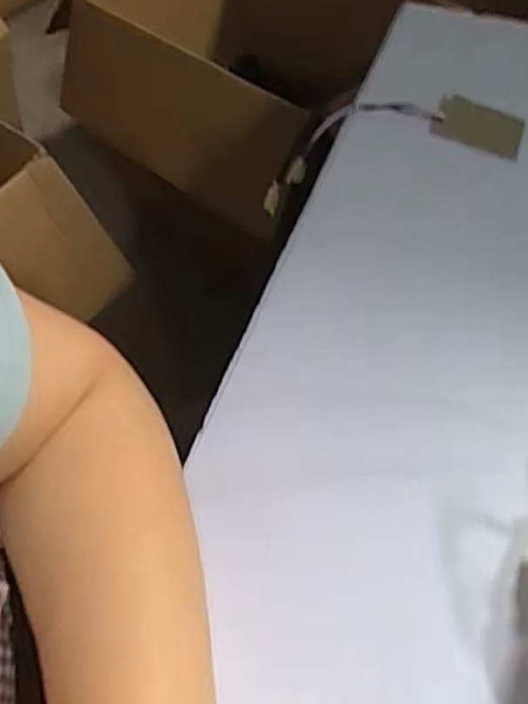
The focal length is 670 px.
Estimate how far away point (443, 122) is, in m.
0.592
